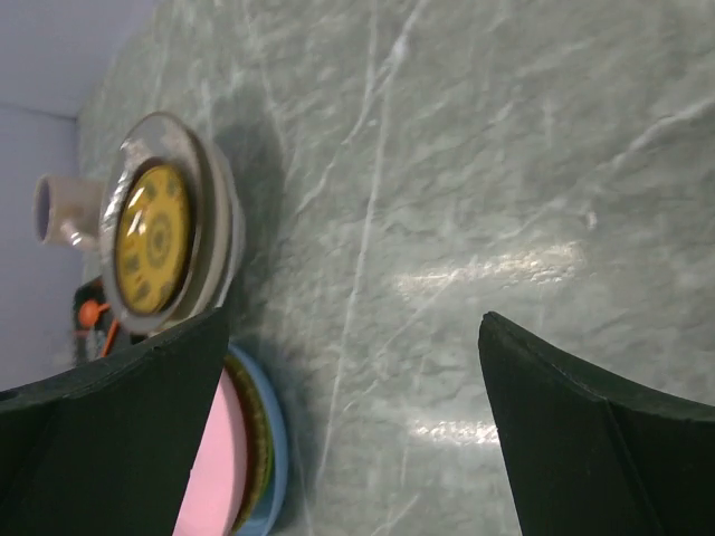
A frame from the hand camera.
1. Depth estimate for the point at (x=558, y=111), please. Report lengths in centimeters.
24.3 cm
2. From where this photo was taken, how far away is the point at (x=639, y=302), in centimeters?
21.5 cm
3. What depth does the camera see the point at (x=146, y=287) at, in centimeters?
42.5 cm
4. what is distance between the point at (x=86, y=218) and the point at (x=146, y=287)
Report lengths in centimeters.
17.1 cm
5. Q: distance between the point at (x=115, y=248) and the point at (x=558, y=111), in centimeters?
43.4 cm
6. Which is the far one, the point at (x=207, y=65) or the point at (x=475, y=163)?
The point at (x=207, y=65)
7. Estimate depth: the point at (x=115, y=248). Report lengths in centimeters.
45.9 cm
